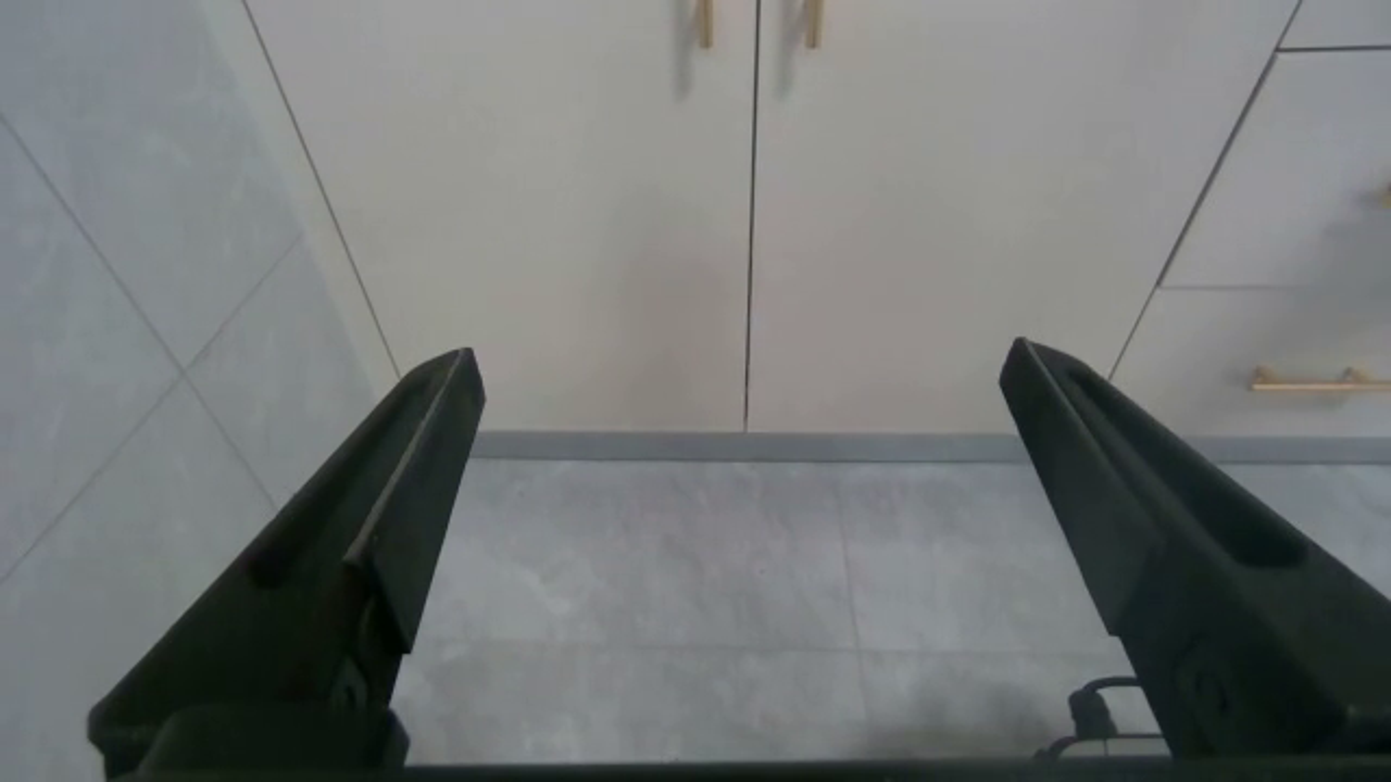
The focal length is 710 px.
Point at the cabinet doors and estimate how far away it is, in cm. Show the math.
Location: (544, 218)
Edge pixels: (337, 216), (748, 216)
Apparent size = 748 - 337 = 411 px
Real size ≈ 39.0 cm
Distance = focal length · real size / apparent size = 710 · 39.0 / 411 = 67.4 cm
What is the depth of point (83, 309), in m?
0.446
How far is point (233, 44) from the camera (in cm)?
56.4
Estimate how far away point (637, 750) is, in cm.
72.1
